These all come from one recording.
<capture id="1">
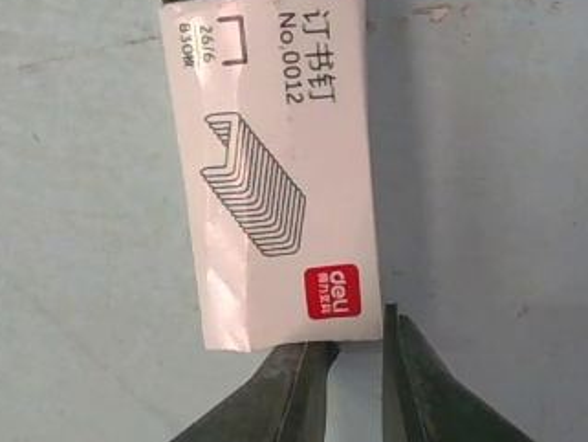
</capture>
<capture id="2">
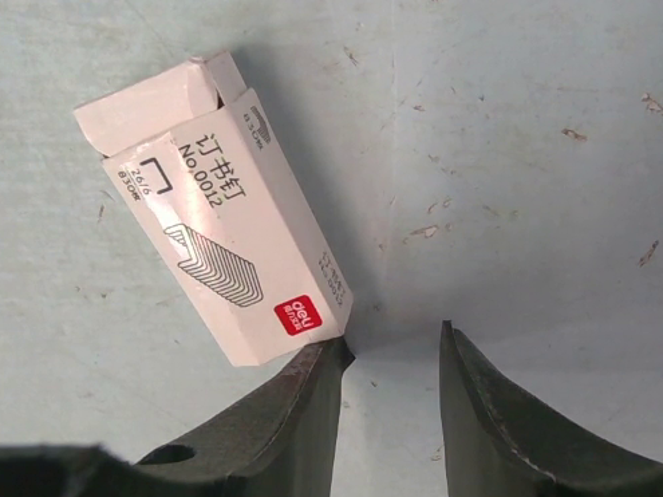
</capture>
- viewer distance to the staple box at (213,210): 0.116 m
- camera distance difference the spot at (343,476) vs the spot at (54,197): 0.035 m
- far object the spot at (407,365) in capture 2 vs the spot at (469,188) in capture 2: the spot at (407,365) in capture 2
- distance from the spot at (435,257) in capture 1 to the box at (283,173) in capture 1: 0.042 m
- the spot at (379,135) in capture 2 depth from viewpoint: 0.126 m
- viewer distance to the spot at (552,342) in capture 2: 0.147 m
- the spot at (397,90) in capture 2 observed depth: 0.122 m
